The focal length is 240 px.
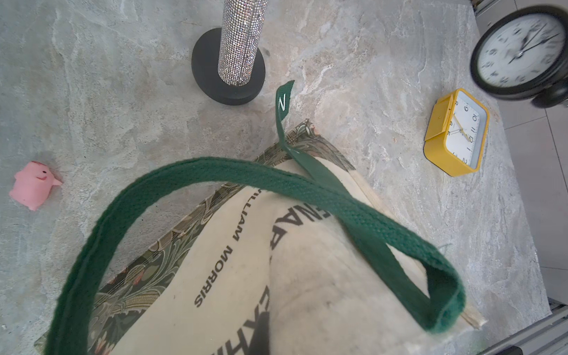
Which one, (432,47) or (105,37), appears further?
(432,47)

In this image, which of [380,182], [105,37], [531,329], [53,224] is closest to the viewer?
[53,224]

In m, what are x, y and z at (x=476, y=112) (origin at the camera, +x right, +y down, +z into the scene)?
(0.390, -0.123, 0.500)

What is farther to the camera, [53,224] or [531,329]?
[531,329]

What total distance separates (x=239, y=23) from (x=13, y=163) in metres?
0.299

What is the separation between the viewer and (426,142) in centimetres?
48.8

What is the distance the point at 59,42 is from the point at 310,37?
36.9 cm

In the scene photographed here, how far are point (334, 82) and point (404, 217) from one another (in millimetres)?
265

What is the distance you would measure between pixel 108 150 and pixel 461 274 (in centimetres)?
63.4

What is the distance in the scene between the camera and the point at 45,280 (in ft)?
0.820

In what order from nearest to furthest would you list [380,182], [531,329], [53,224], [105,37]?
[53,224], [105,37], [380,182], [531,329]

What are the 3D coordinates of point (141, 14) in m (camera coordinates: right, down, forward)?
(-0.206, -0.219, 0.335)

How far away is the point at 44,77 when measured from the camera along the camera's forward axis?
0.282 m

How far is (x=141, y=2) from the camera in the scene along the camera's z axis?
33.8 centimetres

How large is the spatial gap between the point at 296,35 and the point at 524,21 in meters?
0.295

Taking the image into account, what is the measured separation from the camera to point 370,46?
1.575ft

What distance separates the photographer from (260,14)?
8.31 inches

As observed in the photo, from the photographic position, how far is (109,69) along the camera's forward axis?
30.9cm

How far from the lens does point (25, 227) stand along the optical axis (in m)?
0.252

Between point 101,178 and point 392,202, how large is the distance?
0.455m

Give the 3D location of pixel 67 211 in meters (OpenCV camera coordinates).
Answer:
(-0.259, 0.038, 0.268)

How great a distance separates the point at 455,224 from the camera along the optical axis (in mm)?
484
